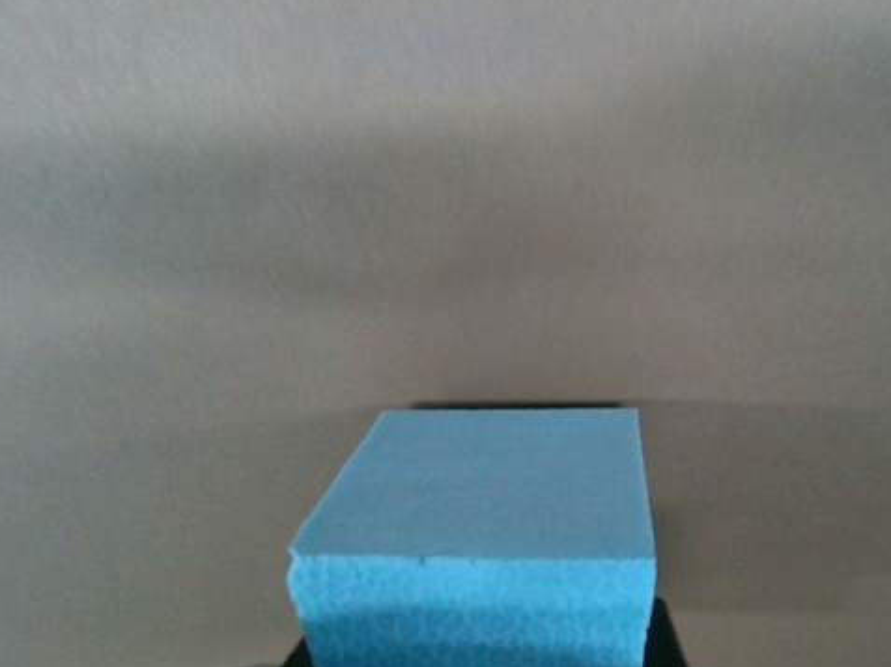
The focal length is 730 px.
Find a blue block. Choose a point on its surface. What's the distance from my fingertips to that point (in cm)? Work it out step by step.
Where the fingertips would meet: pixel (498, 659), depth ~ 16.4 cm
Blue block: pixel (473, 565), depth ~ 11.0 cm
Forward = object depth - fingertip depth = 11.0 - 16.4 = -5.4 cm
Right of the fingertips ~ 0.0 cm
Down from the fingertips ~ -3.5 cm
Straight-line distance = sqrt(forward**2 + right**2 + down**2) = sqrt((-5.4)**2 + 0.0**2 + (-3.5)**2) = 6.4 cm
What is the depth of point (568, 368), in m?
0.161
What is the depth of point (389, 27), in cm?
13.4
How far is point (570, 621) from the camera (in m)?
0.114
